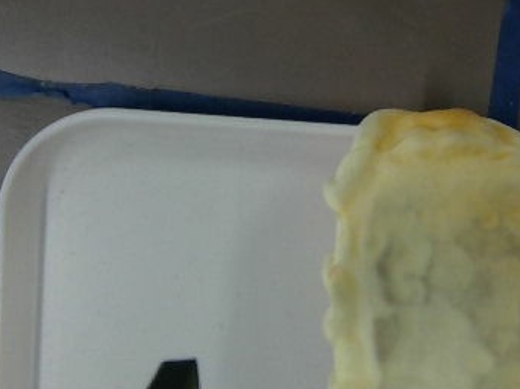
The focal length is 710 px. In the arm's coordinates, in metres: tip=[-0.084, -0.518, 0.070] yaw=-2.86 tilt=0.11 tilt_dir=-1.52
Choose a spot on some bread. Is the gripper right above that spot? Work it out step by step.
Bread: pixel (454, 270)
Spot straight below the gripper: (400, 333)
Offset right in the image ≈ 0.014 m
Offset up in the image ≈ 0.017 m
Image right, in the arm's axes = (cos(yaw), sin(yaw)) = (cos(-2.86), sin(-2.86)) = (-0.961, -0.278)
Image up, in the arm's axes = (-sin(yaw), cos(yaw)) = (0.278, -0.961)
Move = offset right × image right + offset up × image up = 0.014 × (-0.961, -0.278) + 0.017 × (0.278, -0.961) = (-0.009, -0.020) m
Target = tip + move = (-0.084, -0.518) + (-0.009, -0.020) = (-0.093, -0.538) m
Length of the move = √((-0.009)² + (-0.020)²) = 0.022 m
Lined up (within 0.02 m)? 0.022 ≥ 0.02, so no
